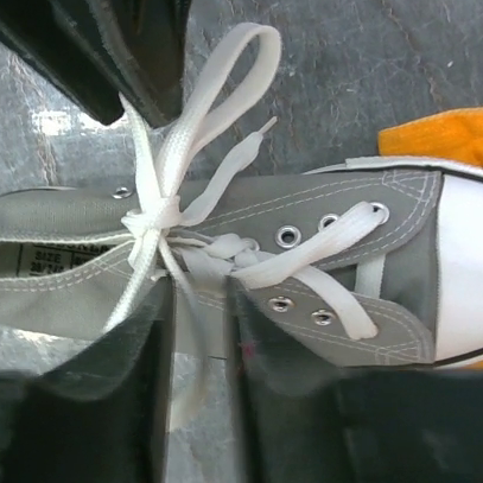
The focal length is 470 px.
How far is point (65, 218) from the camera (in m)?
0.174
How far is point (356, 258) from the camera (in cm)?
16.4
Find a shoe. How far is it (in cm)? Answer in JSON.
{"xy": [386, 261], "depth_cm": 16.9}
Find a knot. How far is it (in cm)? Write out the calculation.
Pixel: (161, 215)
Opposite edges: (124, 223), (180, 211)
Size in the image = √((180 - 124)² + (223 - 211)²) = 57 px
Actual size ≈ 1.7 cm
Depth = focal length · actual size / size in the image = 470 · 1.7 / 57 = 14.0 cm
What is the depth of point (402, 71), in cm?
21.0
